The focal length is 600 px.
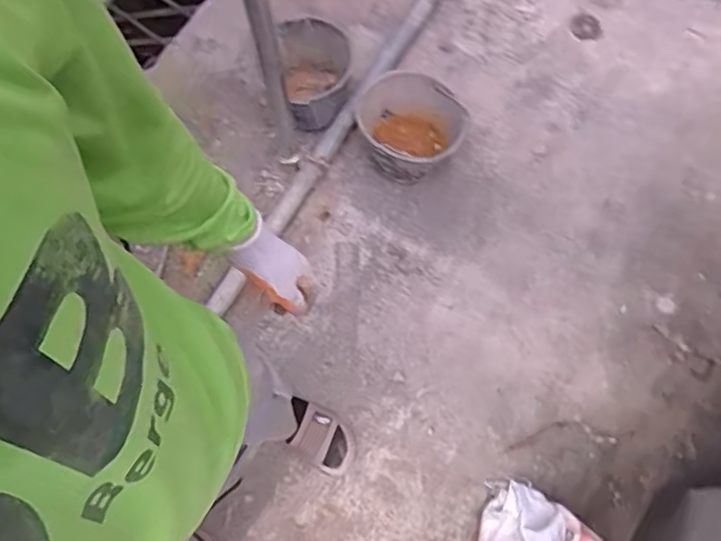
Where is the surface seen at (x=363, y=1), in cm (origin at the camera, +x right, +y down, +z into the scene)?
(1.2, -77.6, 178.4)

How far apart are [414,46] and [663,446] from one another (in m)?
1.204

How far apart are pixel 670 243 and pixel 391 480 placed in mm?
872

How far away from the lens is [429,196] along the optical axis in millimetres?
1516

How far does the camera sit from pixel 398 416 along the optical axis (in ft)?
4.430

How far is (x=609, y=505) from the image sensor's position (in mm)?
1255

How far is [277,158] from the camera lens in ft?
5.191

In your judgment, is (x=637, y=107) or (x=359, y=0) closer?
(x=637, y=107)

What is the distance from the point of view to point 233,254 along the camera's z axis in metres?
0.667

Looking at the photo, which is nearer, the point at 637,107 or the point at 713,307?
the point at 713,307

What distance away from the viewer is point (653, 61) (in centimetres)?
160.2

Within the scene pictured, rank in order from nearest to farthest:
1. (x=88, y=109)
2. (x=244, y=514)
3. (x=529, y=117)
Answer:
1. (x=88, y=109)
2. (x=244, y=514)
3. (x=529, y=117)

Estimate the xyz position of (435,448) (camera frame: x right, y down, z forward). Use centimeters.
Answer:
(16.7, 39.7, 132.0)

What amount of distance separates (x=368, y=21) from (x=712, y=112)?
3.136 feet

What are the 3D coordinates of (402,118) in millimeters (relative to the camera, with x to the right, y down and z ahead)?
(109, -386, 1557)

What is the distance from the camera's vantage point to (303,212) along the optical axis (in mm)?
1506

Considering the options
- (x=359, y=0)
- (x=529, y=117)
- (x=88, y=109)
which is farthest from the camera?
(x=359, y=0)

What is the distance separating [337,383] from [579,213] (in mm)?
729

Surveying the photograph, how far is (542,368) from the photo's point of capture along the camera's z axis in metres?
1.379

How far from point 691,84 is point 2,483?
1.762 m

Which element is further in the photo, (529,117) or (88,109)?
(529,117)

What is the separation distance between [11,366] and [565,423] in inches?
49.96

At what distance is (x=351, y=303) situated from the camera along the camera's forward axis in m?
1.454
